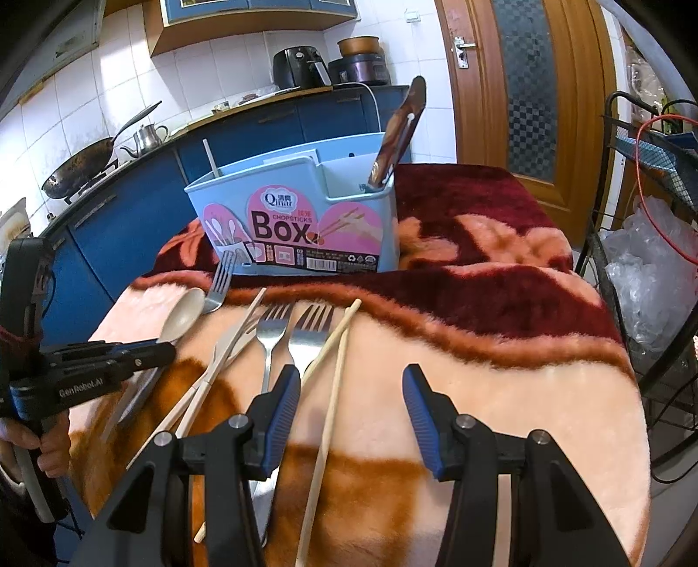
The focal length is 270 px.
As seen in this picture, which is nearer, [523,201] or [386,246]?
[386,246]

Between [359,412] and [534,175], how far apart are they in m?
1.41

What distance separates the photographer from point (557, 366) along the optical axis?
4.89 inches

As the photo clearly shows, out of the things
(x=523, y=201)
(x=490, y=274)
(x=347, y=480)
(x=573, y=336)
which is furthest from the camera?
(x=523, y=201)

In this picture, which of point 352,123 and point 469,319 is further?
point 352,123

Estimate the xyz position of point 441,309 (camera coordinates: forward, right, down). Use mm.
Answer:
(176, 63, 4)

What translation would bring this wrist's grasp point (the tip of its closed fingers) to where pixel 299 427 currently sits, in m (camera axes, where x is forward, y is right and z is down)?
(0.005, -0.029, 0.032)

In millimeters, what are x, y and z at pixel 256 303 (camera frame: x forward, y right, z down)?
(199, -72, 0)

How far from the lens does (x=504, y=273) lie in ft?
0.61

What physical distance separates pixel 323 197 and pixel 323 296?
7.5 cm

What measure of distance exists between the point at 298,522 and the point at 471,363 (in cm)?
12.7

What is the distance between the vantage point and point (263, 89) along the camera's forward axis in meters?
1.03

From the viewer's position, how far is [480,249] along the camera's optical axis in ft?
0.76

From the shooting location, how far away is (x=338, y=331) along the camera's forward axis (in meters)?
0.17

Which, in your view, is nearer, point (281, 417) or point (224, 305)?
point (281, 417)

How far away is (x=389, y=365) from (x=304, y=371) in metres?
0.05

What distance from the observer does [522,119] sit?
2.690 feet

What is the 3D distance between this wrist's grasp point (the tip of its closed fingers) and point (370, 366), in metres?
0.03

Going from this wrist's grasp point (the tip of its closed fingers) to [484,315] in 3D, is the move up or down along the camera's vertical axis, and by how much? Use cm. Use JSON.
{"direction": "up", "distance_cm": 2.8}

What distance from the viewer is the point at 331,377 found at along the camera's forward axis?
15.5 cm

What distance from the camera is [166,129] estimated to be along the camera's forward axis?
75.5 cm

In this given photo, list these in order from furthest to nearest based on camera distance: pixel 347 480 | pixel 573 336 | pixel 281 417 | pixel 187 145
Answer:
1. pixel 187 145
2. pixel 573 336
3. pixel 347 480
4. pixel 281 417

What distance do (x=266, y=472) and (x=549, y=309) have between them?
0.20m

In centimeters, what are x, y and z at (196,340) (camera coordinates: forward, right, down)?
(19.8, -12.9, 3.2)

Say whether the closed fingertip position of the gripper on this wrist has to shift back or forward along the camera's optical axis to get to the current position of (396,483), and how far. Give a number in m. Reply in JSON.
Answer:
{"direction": "back", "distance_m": 0.025}

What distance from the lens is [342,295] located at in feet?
0.67
